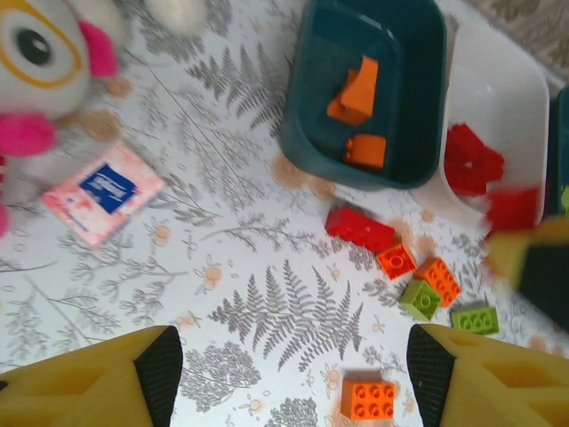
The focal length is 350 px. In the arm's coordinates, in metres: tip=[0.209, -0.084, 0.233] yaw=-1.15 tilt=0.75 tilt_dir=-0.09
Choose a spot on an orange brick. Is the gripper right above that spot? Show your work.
Orange brick: pixel (366, 399)
Spot straight below the gripper: (185, 299)
Offset right in the picture ~ 0.165 m
Offset up in the picture ~ -0.098 m
Picture right, in the arm's axes = (cos(yaw), sin(yaw)) = (cos(-1.15), sin(-1.15)) = (0.408, -0.913)
Picture up, in the arm's axes = (-sin(yaw), cos(yaw)) = (0.913, 0.408)
Move = offset right * picture right + offset up * picture up = 0.165 * (0.408, -0.913) + (-0.098) * (0.913, 0.408) = (-0.022, -0.191) m
New position = tip + move = (0.209, -0.084) + (-0.022, -0.191) = (0.187, -0.275) m
Distance to move = sqrt((-0.022)**2 + (-0.191)**2) = 0.192 m
Lined up (within 0.02 m)? 0.192 >= 0.02, so no
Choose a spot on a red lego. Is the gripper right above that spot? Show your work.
Red lego: pixel (347, 224)
Spot straight below the gripper: (185, 299)
Offset right in the picture ~ 0.144 m
Offset up in the picture ~ 0.067 m
Picture right, in the arm's axes = (cos(yaw), sin(yaw)) = (cos(-1.15), sin(-1.15)) = (0.408, -0.913)
Picture up, in the arm's axes = (-sin(yaw), cos(yaw)) = (0.913, 0.408)
Move = offset right * picture right + offset up * picture up = 0.144 * (0.408, -0.913) + 0.067 * (0.913, 0.408) = (0.120, -0.104) m
New position = tip + move = (0.209, -0.084) + (0.120, -0.104) = (0.329, -0.188) m
Distance to move = sqrt(0.120**2 + (-0.104)**2) = 0.159 m
Lined up (within 0.02 m)? 0.159 >= 0.02, so no
